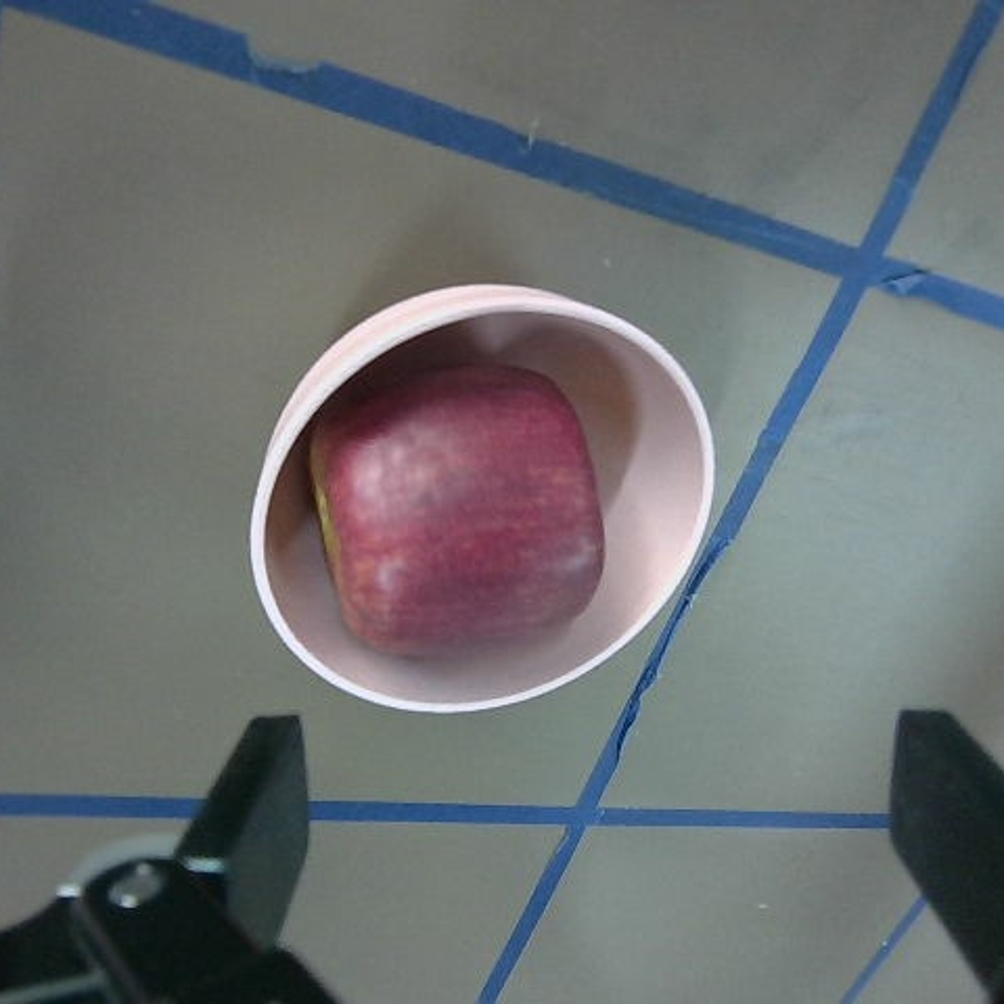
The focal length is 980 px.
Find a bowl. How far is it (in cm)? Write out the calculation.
Position in the image: (636, 402)
Edge pixels: (412, 710), (551, 294)
Apparent size = √((551 − 412)² + (710 − 294)²) = 439 px
Real size ≈ 11.7 cm
Depth = focal length × real size ÷ apparent size = 980 × 11.7 ÷ 439 = 26.1 cm
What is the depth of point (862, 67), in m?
0.269
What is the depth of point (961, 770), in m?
0.122
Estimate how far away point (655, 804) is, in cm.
41.1
